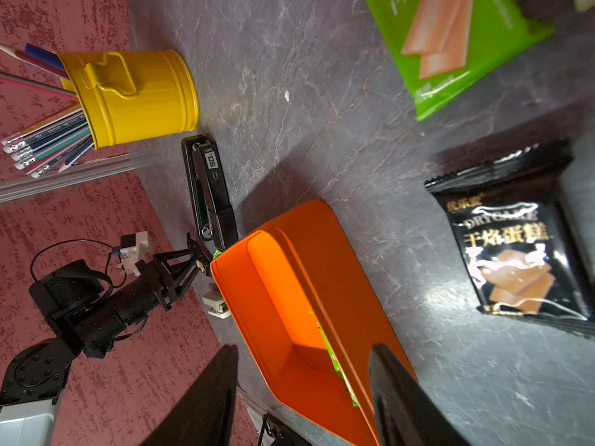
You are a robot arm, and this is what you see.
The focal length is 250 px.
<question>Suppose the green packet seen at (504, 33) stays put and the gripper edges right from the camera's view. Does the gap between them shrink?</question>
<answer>Yes.</answer>
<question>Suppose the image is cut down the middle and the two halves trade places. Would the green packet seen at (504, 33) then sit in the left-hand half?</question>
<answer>Yes.</answer>
